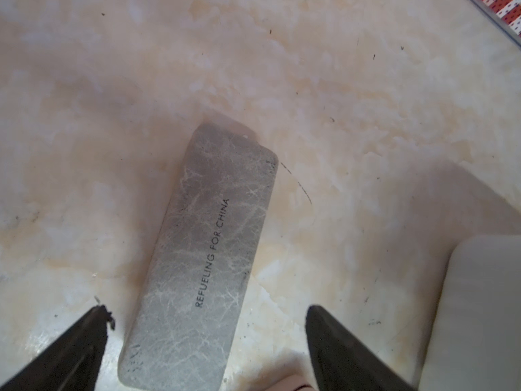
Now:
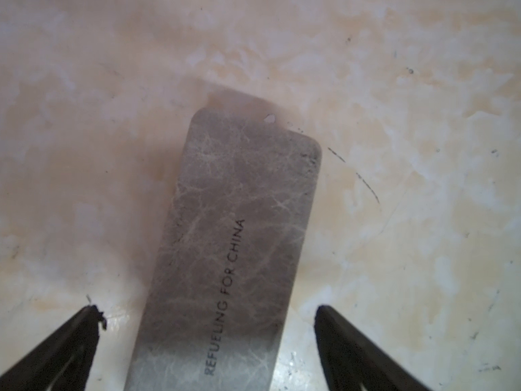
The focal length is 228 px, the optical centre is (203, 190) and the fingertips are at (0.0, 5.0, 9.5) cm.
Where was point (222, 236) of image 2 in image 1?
[213, 209]
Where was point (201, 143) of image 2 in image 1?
[204, 144]
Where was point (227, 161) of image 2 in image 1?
[220, 159]
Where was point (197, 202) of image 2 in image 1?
[198, 184]
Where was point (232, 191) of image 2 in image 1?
[222, 179]
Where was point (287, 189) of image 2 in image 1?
[256, 182]
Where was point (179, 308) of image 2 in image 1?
[181, 257]
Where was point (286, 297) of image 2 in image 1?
[252, 254]
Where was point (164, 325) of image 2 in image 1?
[169, 268]
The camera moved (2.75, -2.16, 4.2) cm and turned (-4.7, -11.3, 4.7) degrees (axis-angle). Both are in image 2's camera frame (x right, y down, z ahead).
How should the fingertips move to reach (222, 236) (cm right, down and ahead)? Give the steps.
Match in image 1: (213, 209)
Lens distortion: small
Corrected for the turn = (213, 209) rotated by (4.7, 11.3, -4.7) degrees = (260, 188)
Disparity in y = 188 − 236 = -48 px
Pixels from centre = 188 − 190 = -2 px
Depth = (focal length × move down − pixels from centre × move ahead) ÷ disparity = (228 × (-2.16) − (-2) × 4.2) ÷ (-48) = (-492.48 − (-8.4)) ÷ (-48) = -484.08 ÷ (-48) = 10.1 cm
Right of the camera = (x − centre x) × depth ÷ focal length = (222 − 203) × 10.1 ÷ 228 = 0.8 cm
Down from the camera = (y − centre y) × depth ÷ focal length = (236 − 190) × 10.1 ÷ 228 = 2.0 cm
From the fingertips = (right, down, depth) − fingertips = (0.8, 2.0, 10.1) − (0.0, 5.0, 9.5) = (0.8, -3.0, 0.6) cm
Between the fingers? no
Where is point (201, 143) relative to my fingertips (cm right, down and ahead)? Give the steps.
Match in image 1: (204, 144)
Lens distortion: small
Corrected for the turn = (204, 144) rotated by (4.7, 11.3, -4.7) degrees = (245, 121)
Disparity in x = 245 − 201 = 44 px
Pixels from centre = 245 − 203 = 42 px
Depth = (focal length × move right − pixels from centre × move ahead) ÷ disparity = (228 × 2.75 − 42 × 4.2) ÷ 44 = (627 − 176.4) ÷ 44 = 450.6 ÷ 44 = 10.2 cm
Right of the camera = (x − centre x) × depth ÷ focal length = (201 − 203) × 10.2 ÷ 228 = -0.1 cm
Down from the camera = (y − centre y) × depth ÷ focal length = (143 − 190) × 10.2 ÷ 228 = -2.1 cm
From the fingertips = (right, down, depth) − fingertips = (-0.1, -2.1, 10.2) − (0.0, 5.0, 9.5) = (-0.1, -7.1, 0.7) cm
Between the fingers? no
